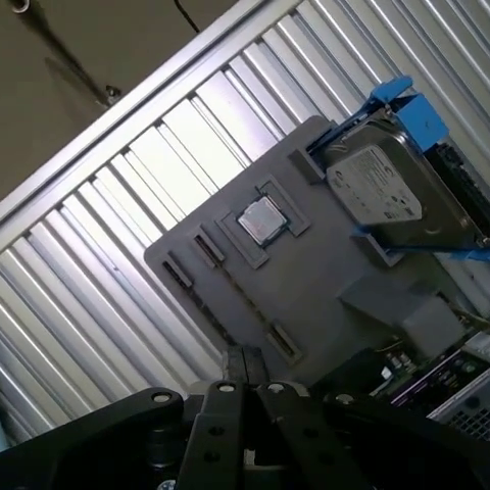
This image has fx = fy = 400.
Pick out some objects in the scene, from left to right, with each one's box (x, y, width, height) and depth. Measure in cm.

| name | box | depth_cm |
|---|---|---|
| gray plastic tray | [145, 117, 310, 267] | 36.8 |
| square CPU chip | [238, 196, 50, 50] | 35.4 |

